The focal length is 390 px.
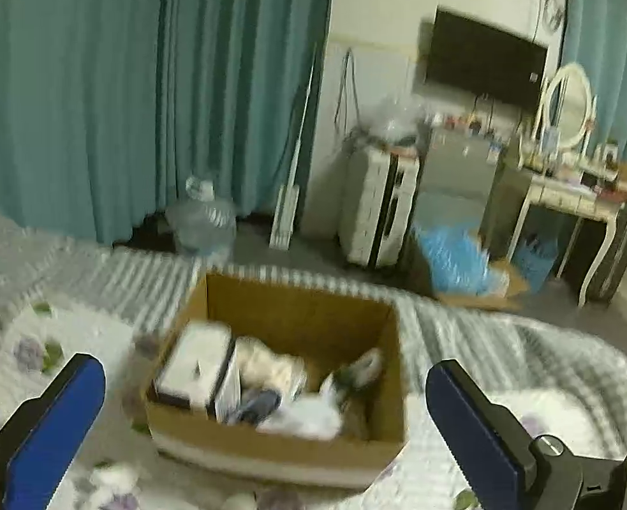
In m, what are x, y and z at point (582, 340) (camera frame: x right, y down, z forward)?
(0.462, 0.144, 0.544)

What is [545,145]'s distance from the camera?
191.0 centimetres

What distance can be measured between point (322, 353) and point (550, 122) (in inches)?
86.06

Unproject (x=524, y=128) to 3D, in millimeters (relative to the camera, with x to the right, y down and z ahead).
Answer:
(1237, -707, 1958)

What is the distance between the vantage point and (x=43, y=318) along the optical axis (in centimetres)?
39.7

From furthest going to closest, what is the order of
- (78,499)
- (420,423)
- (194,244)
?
(194,244) → (420,423) → (78,499)

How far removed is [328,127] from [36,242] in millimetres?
1698

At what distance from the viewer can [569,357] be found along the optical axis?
47.7 centimetres

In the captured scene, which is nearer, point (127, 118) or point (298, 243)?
point (127, 118)

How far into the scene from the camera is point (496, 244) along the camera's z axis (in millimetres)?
2061

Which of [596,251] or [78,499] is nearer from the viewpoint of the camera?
[78,499]

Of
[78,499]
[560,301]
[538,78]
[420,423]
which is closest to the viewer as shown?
[78,499]

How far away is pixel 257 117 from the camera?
204.2 centimetres

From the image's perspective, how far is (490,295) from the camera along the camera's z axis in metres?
1.544

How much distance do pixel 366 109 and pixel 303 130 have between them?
1.180 ft

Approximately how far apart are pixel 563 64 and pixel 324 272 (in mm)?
1868

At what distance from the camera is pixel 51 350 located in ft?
1.237

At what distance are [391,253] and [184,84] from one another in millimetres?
1421

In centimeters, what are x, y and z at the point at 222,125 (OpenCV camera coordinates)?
(-49.3, -71.6, 205.2)

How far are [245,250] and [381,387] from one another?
1713mm

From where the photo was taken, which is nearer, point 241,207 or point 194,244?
point 194,244

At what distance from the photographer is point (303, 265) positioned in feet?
6.507

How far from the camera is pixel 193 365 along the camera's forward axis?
297 millimetres
